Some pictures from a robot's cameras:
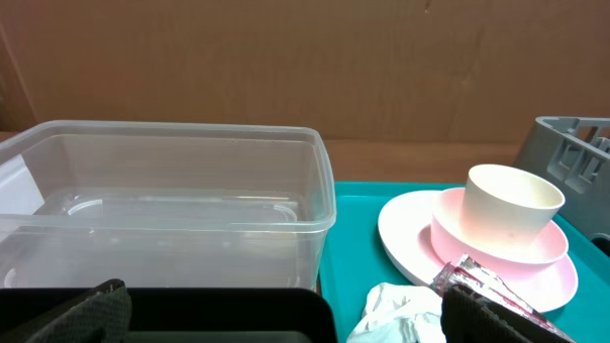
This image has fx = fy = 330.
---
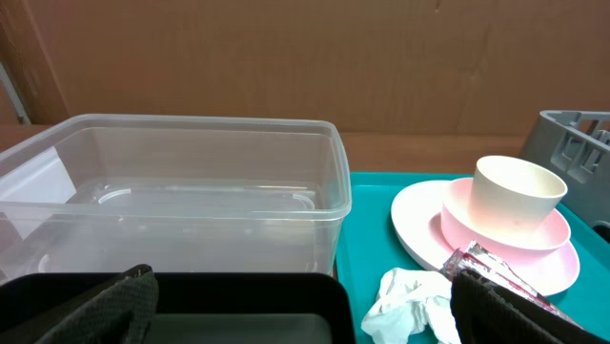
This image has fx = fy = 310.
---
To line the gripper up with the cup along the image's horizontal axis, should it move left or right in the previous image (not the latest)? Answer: right
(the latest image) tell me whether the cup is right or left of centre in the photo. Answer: right
